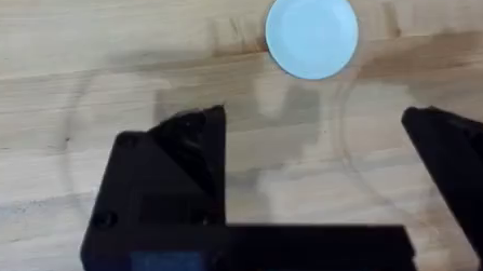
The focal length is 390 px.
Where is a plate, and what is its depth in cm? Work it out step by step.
Pixel: (311, 25)
Opposite edges: (266, 31), (358, 31)
Size in pixels = 358 − 266 = 92 px
Real size ≈ 11.3 cm
Distance from the camera = focal length × real size ÷ size in pixels = 390 × 11.3 ÷ 92 = 47.9 cm
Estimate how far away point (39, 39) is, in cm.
44.5
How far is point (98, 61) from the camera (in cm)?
45.2
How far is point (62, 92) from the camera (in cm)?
44.7
